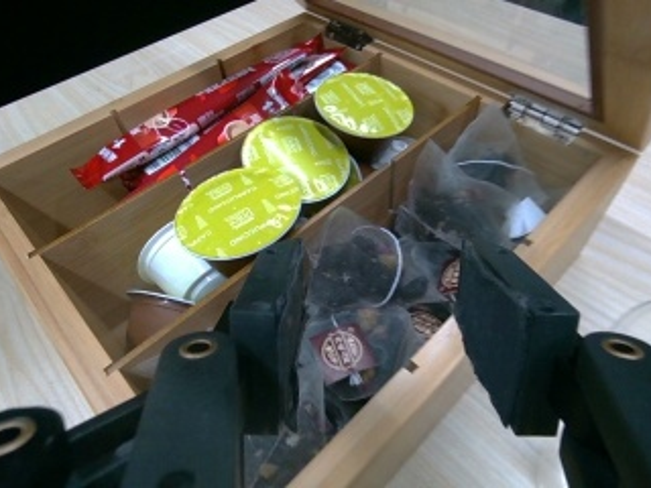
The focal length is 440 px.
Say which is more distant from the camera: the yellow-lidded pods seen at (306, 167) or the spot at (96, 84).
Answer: The spot at (96, 84)
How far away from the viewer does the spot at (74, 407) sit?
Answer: 219 mm
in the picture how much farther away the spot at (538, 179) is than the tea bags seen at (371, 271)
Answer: 44 mm
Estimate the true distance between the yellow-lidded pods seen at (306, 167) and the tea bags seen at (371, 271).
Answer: 65 mm
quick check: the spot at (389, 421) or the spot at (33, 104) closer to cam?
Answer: The spot at (389, 421)
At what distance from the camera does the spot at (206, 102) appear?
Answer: 235 mm
